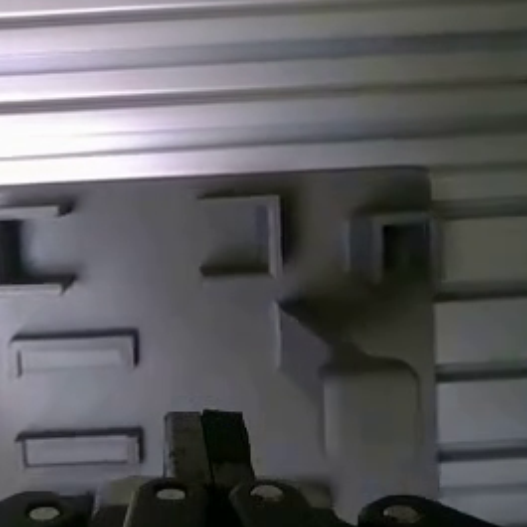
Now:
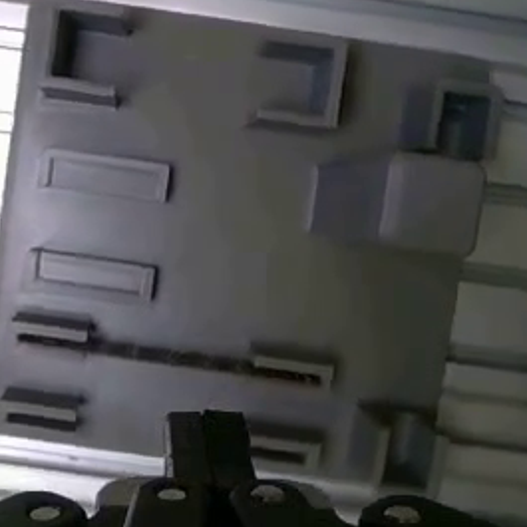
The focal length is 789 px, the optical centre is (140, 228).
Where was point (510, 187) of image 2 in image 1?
[469, 284]
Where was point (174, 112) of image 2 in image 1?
[127, 279]
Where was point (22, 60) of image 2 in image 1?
out of view
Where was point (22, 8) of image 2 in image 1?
out of view
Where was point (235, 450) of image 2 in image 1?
on the gripper
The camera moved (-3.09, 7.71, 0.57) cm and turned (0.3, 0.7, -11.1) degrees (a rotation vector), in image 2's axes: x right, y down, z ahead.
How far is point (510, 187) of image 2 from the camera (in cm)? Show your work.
Same point in image 1: (469, 284)
Lens distortion: small
Corrected for the turn = (469, 284) rotated by (-0.3, -0.7, 11.1) degrees = (441, 349)
Shift in y = 349 - 187 = 162 px
Pixels from centre = 349 - 228 = 121 px
Depth = (focal length * move down - pixels from centre * move ahead) / shift = (789 * 7.71 - 121 * 0.57) / 162 = (6083.19 - 68.97) / 162 = 6014.22 / 162 = 37.1 cm
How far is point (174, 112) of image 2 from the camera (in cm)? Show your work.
Same point in image 1: (127, 279)
Lens distortion: small
Corrected for the turn = (127, 279) rotated by (-0.3, -0.7, 11.1) degrees = (107, 279)
Shift in y = 279 - 112 = 167 px
Pixels from centre = 279 - 228 = 51 px
Depth = (focal length * move down - pixels from centre * move ahead) / shift = (789 * 7.71 - 51 * 0.57) / 167 = (6083.19 - 29.07) / 167 = 6054.12 / 167 = 36.3 cm
